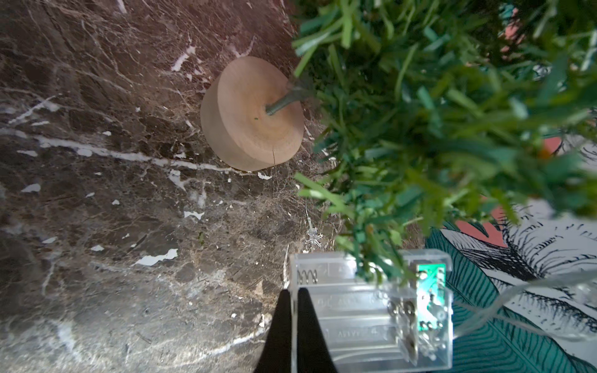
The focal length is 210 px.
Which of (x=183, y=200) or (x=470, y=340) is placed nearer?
(x=183, y=200)

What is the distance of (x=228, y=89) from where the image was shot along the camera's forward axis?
193 millimetres

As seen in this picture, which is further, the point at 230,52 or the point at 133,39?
the point at 230,52

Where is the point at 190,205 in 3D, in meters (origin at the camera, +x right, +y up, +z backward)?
(-0.101, -0.023, -0.205)

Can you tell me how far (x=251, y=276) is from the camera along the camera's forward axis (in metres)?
0.238

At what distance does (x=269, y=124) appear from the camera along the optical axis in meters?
0.219

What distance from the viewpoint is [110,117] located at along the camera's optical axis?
0.174 meters

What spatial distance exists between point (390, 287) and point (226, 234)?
171 millimetres

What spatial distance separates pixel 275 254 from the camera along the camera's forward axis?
26.2cm

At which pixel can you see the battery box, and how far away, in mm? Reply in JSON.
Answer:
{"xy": [371, 310], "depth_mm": 102}

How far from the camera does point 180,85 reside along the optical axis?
213 mm

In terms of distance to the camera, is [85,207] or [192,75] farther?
[192,75]

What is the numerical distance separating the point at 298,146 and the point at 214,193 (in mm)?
104

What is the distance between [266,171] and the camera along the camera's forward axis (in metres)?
0.270

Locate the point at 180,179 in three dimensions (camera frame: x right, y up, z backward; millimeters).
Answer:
(-108, 1, -202)

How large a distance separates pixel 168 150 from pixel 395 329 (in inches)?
8.51

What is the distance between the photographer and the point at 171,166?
19.9 centimetres

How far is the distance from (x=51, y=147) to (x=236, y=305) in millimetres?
199
